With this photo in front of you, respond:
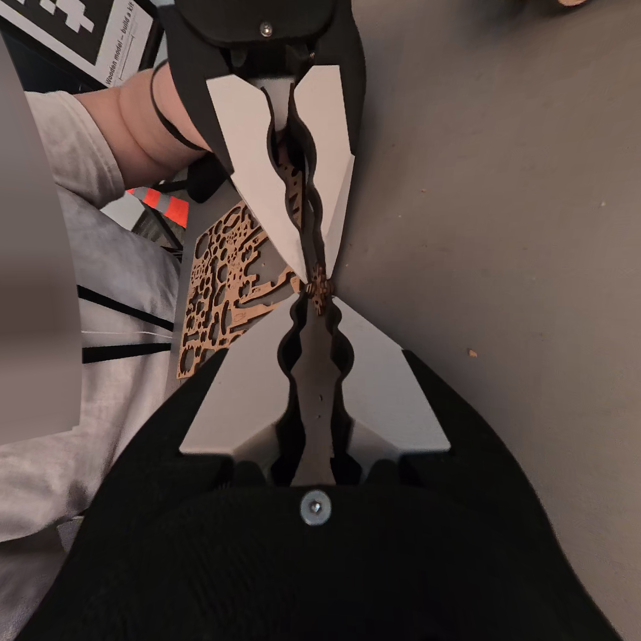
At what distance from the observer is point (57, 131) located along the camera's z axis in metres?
0.29

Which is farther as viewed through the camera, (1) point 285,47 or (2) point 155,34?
(2) point 155,34

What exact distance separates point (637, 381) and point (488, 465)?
0.181ft

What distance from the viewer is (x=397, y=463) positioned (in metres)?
0.06

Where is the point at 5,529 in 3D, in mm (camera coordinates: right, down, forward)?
(-239, 159, 204)

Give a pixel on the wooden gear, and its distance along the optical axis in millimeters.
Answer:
(319,289), 152 millimeters

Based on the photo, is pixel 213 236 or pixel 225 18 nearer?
pixel 225 18

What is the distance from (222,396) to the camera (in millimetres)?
78

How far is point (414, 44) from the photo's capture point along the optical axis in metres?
0.16

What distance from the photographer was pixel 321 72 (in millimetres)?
130

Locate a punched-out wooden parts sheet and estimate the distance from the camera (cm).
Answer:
(222, 294), 25.5 cm

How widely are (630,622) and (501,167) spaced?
146 mm

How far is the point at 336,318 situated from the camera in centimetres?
11.9

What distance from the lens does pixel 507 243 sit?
10.4 centimetres

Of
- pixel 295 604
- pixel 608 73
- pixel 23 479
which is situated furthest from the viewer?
pixel 23 479

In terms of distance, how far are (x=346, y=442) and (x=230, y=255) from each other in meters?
0.22

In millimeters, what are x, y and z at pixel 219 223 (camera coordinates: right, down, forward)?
(-110, -105, 293)

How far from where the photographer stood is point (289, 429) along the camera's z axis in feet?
0.24

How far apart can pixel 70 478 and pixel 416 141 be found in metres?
0.37
